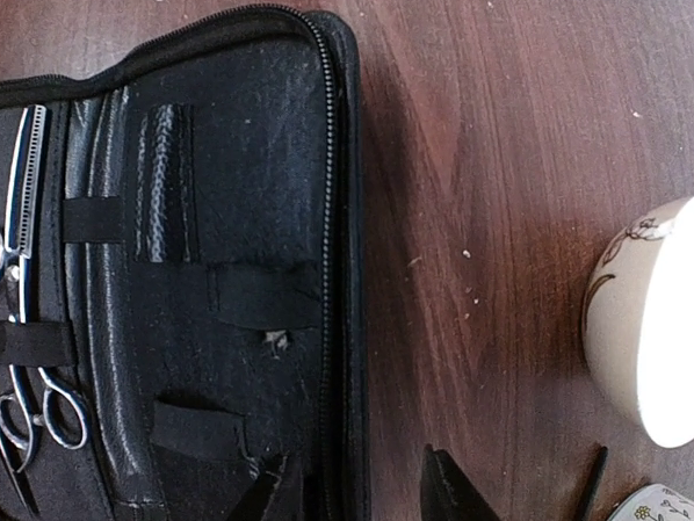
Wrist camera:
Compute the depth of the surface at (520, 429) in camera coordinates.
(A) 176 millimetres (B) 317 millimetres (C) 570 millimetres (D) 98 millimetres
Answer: A
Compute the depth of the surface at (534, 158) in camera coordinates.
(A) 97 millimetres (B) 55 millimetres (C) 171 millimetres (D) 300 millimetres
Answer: C
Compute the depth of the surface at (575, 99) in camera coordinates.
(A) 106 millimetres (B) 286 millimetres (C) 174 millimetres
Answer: C
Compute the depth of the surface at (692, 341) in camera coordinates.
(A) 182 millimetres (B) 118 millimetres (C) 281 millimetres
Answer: B
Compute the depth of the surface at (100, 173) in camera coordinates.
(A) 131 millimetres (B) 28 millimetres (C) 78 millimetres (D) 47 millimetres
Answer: A
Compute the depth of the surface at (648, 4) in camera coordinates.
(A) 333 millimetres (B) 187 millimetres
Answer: B
